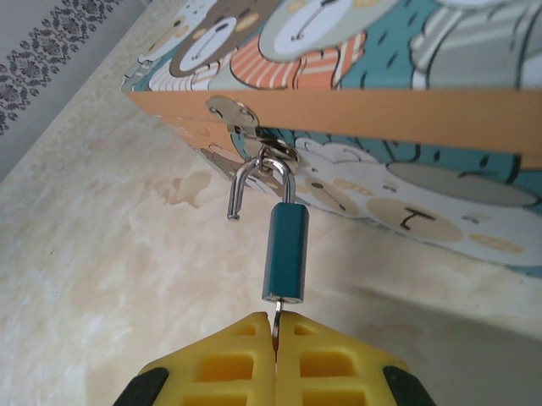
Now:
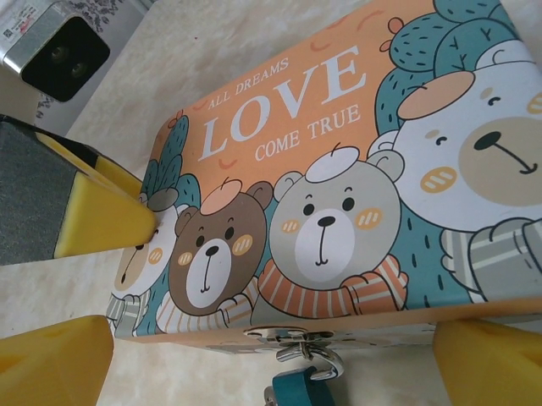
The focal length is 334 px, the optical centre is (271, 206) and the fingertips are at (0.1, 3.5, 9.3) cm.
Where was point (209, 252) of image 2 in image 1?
[219, 28]
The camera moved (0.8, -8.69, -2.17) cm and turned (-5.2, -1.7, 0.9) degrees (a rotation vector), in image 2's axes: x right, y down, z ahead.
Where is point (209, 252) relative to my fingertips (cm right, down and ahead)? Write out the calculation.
Same point in image 1: (219, 28)
Lens distortion: small
With the camera's turn undone = (219, 28) rotated by (5.2, 1.7, -0.9) degrees = (223, -11)
Disparity in y = -11 − 252 = -263 px
Pixels from centre = -11 − 206 = -217 px
Depth = (focal length × move down − pixels from centre × move ahead) / disparity = (334 × (-8.69) − (-217) × (-2.17)) / (-263) = (-2902.46 − 470.89) / (-263) = -3373.35 / (-263) = 12.8 cm
Right of the camera = (x − centre x) × depth / focal length = (209 − 271) × 12.8 / 334 = -2.4 cm
Down from the camera = (y − centre y) × depth / focal length = (252 − 206) × 12.8 / 334 = 1.8 cm
From the fingertips = (right, down, depth) − fingertips = (-2.4, 1.8, 12.8) − (0.1, 3.5, 9.3) = (-2.5, -1.7, 3.5) cm
If I closed now, would that point be between the fingertips? no
